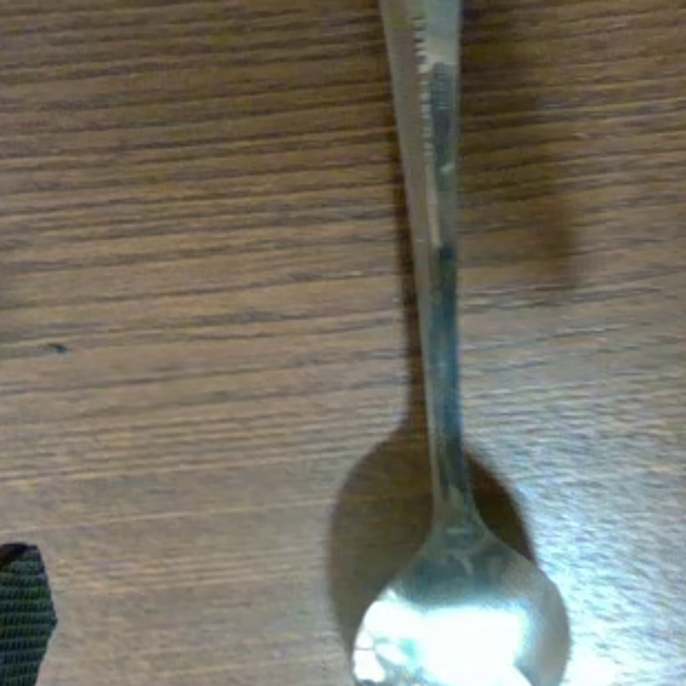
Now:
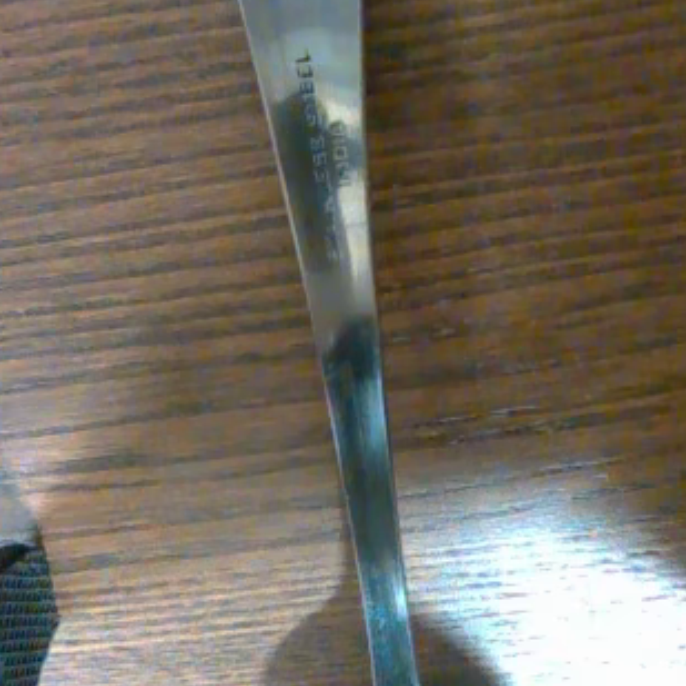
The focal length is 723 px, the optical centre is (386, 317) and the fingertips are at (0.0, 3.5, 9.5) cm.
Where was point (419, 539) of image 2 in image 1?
[466, 384]
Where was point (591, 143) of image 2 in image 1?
[608, 90]
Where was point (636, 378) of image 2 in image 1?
[631, 266]
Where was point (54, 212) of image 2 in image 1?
[214, 120]
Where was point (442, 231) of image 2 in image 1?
[499, 151]
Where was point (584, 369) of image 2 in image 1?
[594, 258]
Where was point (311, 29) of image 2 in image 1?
out of view
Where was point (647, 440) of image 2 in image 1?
[636, 313]
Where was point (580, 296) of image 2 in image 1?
[594, 203]
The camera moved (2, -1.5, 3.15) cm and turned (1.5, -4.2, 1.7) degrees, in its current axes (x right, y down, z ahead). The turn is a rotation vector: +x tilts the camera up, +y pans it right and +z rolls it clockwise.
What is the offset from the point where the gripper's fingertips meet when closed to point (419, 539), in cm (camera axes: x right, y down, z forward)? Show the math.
In image 1: (466, 384)
Lens distortion: small
Without the rotation = (466, 384) rotated by (-1.5, 4.2, -1.7) degrees = (523, 401)
Parallax in y = 401 - 539 = -138 px
Pixels from centre = 401 - 317 = 84 px
Depth = (focal length * move down - pixels from centre * move ahead) / parallax = (723 * (-1.5) - 84 * 3.15) / (-138) = (-1084.5 - 264.6) / (-138) = -1349.1 / (-138) = 9.8 cm
Right of the camera = (x - centre x) * depth / focal length = (419 - 386) * 9.8 / 723 = 0.4 cm
Down from the camera = (y - centre y) * depth / focal length = (539 - 317) * 9.8 / 723 = 3.0 cm
From the fingertips = (right, down, depth) - fingertips = (0.4, 3.0, 9.8) - (0.0, 3.5, 9.5) = (0.4, -0.5, 0.3) cm
Between the fingers? yes
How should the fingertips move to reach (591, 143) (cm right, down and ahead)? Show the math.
In image 1: (608, 90)
Lens distortion: small
Without the rotation = (608, 90) rotated by (-1.5, 4.2, -1.7) degrees = (659, 98)
Parallax in x = 659 - 591 = 68 px
Pixels from centre = 659 - 386 = 273 px
Depth = (focal length * move right - pixels from centre * move ahead) / parallax = (723 * 2 - 273 * 3.15) / 68 = (1446 - 859.95) / 68 = 586.05 / 68 = 8.6 cm
Right of the camera = (x - centre x) * depth / focal length = (591 - 386) * 8.6 / 723 = 2.4 cm
Down from the camera = (y - centre y) * depth / focal length = (143 - 317) * 8.6 / 723 = -2.1 cm
From the fingertips = (right, down, depth) - fingertips = (2.4, -2.1, 8.6) - (0.0, 3.5, 9.5) = (2.4, -5.6, -0.9) cm
Between the fingers? no
